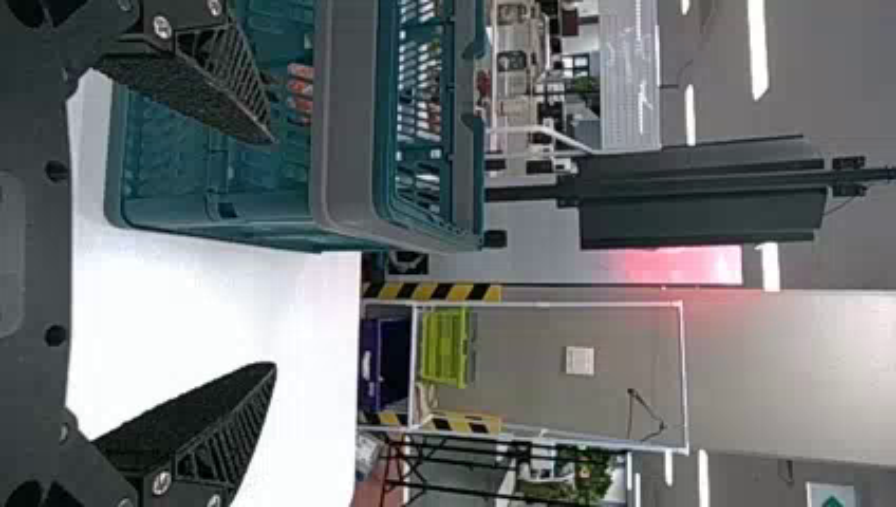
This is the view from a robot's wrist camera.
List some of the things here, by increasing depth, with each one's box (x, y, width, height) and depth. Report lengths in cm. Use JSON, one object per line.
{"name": "teal plastic crate", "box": [108, 0, 376, 251], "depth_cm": 35.9}
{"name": "white pegboard", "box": [600, 0, 61, 150], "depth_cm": 165.5}
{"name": "purple plastic bin", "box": [357, 319, 55, 93], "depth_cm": 199.2}
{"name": "lime green plastic crate", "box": [421, 308, 50, 81], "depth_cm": 199.7}

